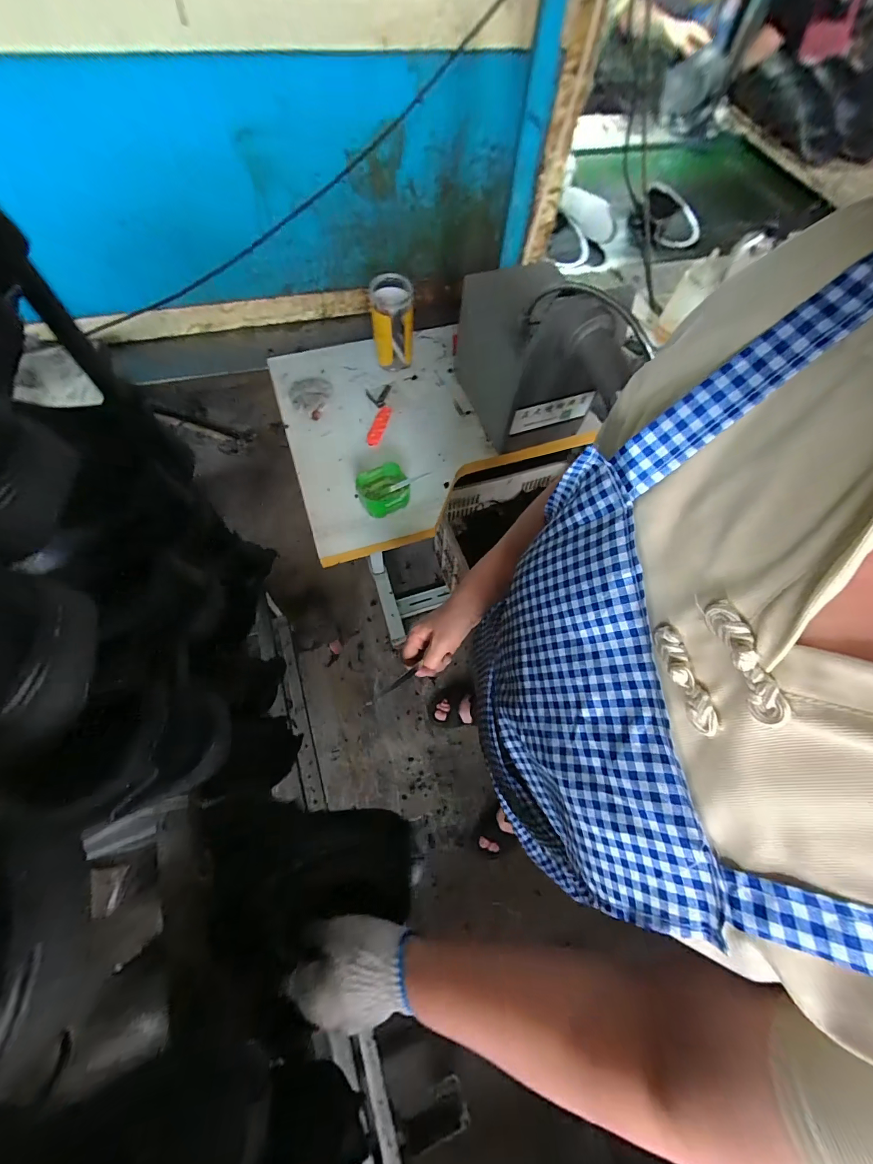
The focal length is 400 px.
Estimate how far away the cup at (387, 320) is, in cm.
87.2
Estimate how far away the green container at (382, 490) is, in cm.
77.3
